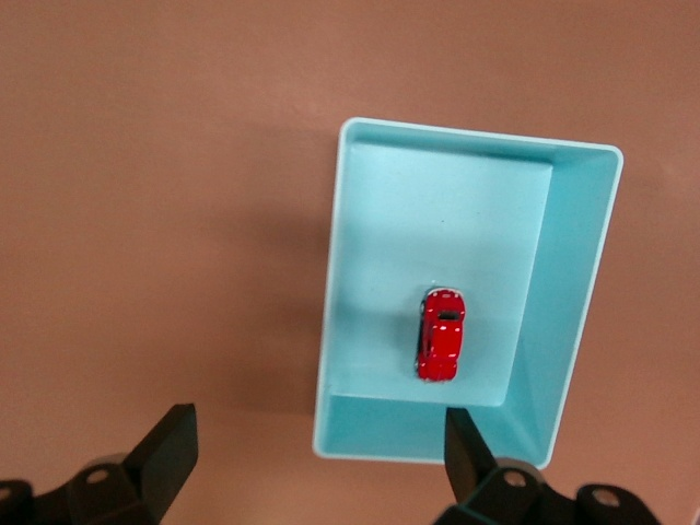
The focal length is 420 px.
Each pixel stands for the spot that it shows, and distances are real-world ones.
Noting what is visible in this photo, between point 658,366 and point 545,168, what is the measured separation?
291 millimetres

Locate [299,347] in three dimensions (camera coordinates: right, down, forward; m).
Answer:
(-0.062, 0.097, 0.493)

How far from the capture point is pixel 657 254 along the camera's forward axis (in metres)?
0.480

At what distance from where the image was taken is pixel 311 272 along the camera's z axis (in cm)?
47.2

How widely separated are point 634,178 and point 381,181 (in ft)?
0.914

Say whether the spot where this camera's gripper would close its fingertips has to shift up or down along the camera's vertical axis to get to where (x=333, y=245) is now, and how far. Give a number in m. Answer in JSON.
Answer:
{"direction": "up", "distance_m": 0.077}

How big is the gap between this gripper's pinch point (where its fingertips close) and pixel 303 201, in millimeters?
318

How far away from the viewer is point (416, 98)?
1.416 ft

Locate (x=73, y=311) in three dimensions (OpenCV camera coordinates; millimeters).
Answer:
(-315, 53, 474)

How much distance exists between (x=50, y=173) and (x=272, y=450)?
1.315ft

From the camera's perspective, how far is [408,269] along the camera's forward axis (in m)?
0.476

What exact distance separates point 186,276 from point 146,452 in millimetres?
375

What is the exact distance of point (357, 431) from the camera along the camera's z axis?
1.495 feet

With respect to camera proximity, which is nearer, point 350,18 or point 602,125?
point 350,18

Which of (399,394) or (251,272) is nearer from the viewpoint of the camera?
(251,272)

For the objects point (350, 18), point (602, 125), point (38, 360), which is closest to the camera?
point (350, 18)

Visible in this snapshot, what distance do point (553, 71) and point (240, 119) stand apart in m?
0.325

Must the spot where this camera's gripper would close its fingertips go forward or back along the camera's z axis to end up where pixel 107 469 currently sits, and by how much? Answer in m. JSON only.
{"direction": "back", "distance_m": 0.055}

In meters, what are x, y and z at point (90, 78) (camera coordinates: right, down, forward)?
(-0.261, -0.185, 0.417)

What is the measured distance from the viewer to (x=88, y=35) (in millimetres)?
408

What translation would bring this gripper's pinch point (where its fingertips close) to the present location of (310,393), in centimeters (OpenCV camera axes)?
(-4.0, 9.5, 34.4)

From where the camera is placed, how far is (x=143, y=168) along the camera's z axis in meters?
0.439

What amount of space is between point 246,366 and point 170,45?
35.1 centimetres

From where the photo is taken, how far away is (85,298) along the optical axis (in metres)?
0.470

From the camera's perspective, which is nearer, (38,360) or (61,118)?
(61,118)

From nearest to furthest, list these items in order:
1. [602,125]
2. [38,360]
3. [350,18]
[350,18]
[602,125]
[38,360]

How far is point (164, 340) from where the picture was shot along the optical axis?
1.593 ft
